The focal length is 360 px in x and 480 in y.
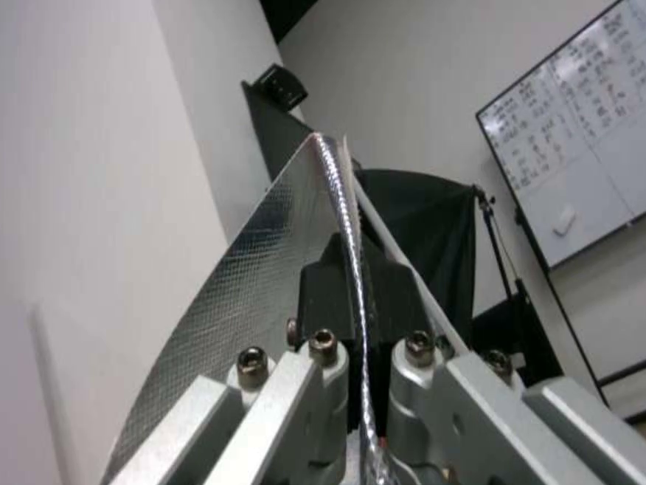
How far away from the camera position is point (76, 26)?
1347mm

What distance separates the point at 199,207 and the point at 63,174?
2.285 ft

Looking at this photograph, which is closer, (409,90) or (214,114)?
(214,114)

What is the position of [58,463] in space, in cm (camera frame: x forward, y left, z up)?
(124.0, 92.8, -58.0)

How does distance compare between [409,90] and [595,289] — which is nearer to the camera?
[595,289]

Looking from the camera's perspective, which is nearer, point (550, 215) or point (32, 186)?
point (32, 186)

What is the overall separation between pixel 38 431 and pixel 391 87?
269.4cm

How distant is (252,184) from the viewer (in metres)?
1.255

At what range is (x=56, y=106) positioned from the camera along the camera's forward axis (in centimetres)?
138.0

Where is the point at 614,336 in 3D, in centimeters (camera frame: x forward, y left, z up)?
(233.4, -190.5, -45.9)

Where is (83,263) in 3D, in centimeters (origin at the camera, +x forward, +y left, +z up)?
(127.1, 85.8, -5.6)

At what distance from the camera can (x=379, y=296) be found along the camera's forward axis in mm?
109

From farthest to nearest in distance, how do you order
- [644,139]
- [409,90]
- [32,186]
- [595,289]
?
[409,90]
[595,289]
[644,139]
[32,186]

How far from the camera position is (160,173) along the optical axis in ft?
3.687

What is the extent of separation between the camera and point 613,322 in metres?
2.333

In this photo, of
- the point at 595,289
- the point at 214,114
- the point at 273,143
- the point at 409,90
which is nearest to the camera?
the point at 273,143

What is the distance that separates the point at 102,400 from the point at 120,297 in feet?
0.906

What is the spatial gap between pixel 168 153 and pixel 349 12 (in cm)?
246.5

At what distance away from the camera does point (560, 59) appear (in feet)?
7.053

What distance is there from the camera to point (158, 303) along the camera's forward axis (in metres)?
1.101

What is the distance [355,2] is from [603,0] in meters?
1.750

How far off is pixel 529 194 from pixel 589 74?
23.51 inches

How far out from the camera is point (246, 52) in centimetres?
172.8
